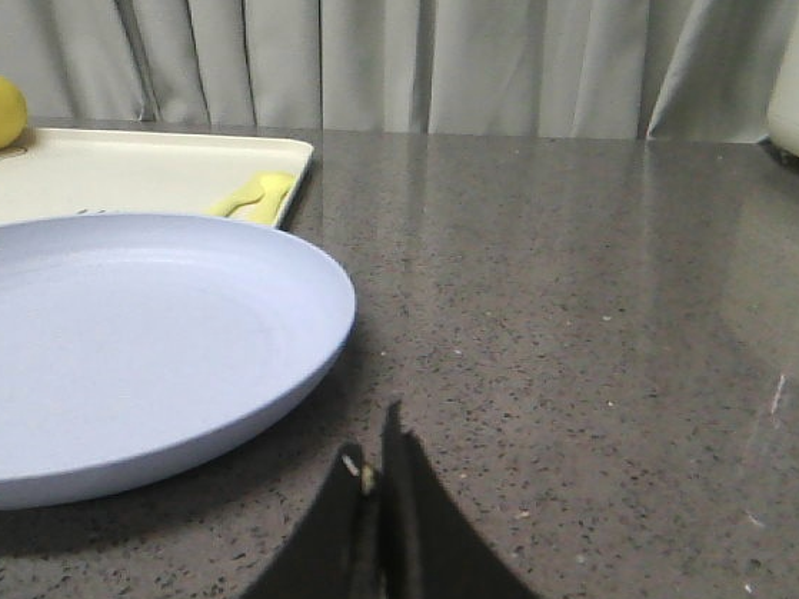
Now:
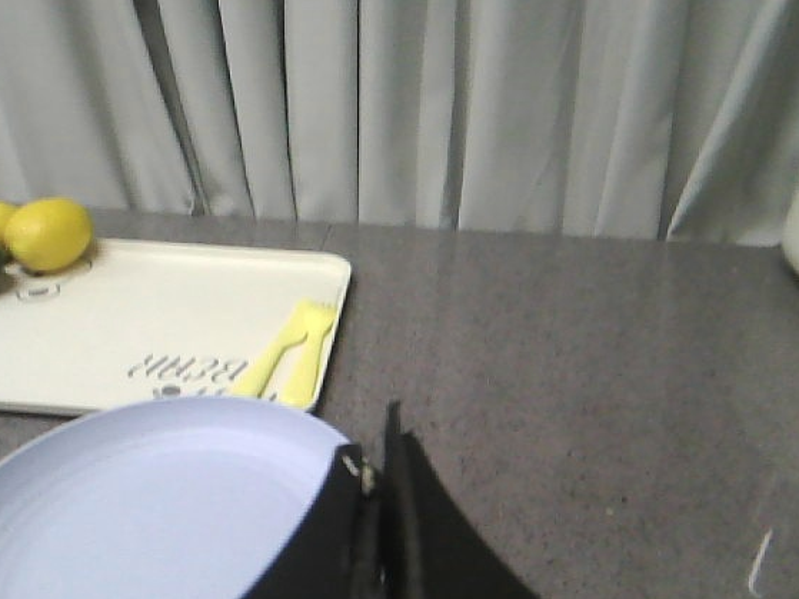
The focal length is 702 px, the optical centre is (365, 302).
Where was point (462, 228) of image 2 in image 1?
[433, 131]
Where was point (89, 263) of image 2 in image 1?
[24, 149]
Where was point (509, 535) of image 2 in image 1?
[491, 338]
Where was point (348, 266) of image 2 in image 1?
[308, 146]
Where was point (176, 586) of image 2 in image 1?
[95, 378]
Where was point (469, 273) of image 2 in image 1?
[441, 161]
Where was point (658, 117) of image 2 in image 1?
out of view
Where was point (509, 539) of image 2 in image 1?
[491, 342]
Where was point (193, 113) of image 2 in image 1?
[142, 3]
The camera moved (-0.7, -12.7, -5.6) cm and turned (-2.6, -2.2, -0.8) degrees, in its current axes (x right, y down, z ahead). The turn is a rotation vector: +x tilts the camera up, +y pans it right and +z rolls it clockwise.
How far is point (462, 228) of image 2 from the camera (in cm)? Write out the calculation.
In image 1: (433, 131)
Lens distortion: small
With the camera's turn undone = (433, 131) rotated by (2.6, 2.2, 0.8) degrees = (464, 97)
Disparity in y = 97 − 228 = -131 px
Pixels from centre = 97 − 302 = -205 px
Depth = (focal length × move down − pixels from centre × move ahead) / disparity = (702 × (-12.7) − (-205) × (-5.6)) / (-131) = (-8915.4 − 1148) / (-131) = -10063.4 / (-131) = 76.8 cm
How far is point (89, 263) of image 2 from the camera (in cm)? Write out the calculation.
In image 1: (24, 149)
Lens distortion: small
With the camera's turn undone = (24, 149) rotated by (2.6, 2.2, 0.8) degrees = (56, 114)
Disparity in y = 114 − 263 = -149 px
Pixels from centre = 114 − 302 = -188 px
Depth = (focal length × move down − pixels from centre × move ahead) / disparity = (702 × (-12.7) − (-188) × (-5.6)) / (-149) = (-8915.4 − 1052.8) / (-149) = -9968.2 / (-149) = 66.9 cm
